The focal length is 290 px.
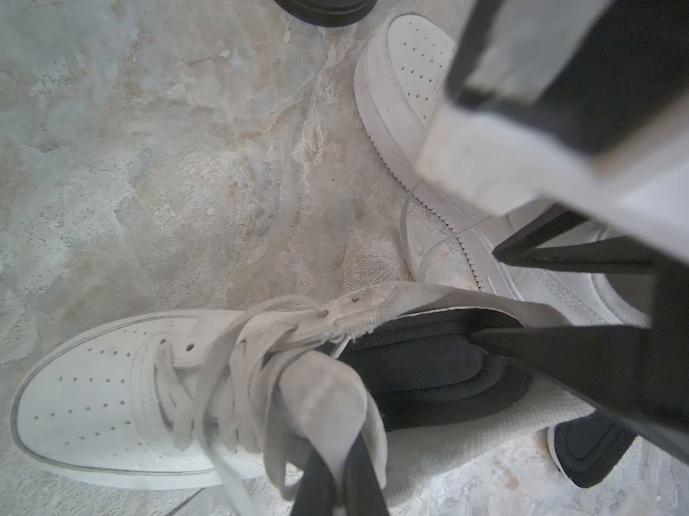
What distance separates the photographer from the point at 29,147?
18.4cm

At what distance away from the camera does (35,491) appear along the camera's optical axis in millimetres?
155

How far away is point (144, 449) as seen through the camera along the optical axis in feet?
0.476

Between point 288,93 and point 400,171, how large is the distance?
4.19 inches

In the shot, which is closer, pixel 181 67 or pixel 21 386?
pixel 21 386

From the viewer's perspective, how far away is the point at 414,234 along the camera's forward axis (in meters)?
0.240

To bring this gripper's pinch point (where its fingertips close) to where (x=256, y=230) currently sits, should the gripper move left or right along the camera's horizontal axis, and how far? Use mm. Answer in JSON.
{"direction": "left", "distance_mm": 63}

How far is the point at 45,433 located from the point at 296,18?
1.039 feet

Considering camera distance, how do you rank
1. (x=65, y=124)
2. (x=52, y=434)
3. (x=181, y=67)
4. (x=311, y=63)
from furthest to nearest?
(x=311, y=63)
(x=181, y=67)
(x=65, y=124)
(x=52, y=434)

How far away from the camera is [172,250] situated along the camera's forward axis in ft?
0.639

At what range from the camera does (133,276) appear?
18.7cm

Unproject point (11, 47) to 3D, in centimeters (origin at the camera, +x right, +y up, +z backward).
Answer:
(-21.9, 13.1, -19.2)

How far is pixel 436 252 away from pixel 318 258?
9.9cm

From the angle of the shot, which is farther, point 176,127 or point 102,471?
point 176,127

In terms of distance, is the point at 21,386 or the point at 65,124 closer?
the point at 21,386

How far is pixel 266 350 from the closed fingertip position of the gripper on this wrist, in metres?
0.037

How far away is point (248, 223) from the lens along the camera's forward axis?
0.690ft

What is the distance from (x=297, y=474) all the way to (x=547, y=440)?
0.246 metres

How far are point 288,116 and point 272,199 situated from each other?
0.215 ft

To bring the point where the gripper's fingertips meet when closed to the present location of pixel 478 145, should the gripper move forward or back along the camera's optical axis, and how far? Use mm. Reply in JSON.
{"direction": "back", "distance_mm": 44}

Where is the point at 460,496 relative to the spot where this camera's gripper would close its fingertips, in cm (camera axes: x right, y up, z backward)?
(9.1, -11.6, -12.2)

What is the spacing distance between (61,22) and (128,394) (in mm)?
241

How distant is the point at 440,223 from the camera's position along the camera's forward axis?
24.8 centimetres

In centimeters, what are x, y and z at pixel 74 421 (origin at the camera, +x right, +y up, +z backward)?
(-14.6, -8.3, -14.9)

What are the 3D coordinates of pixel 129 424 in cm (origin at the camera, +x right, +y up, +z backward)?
(-11.2, -8.1, -14.5)

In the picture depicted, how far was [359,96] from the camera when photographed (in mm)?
245

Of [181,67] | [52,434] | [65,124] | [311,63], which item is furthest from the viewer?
[311,63]
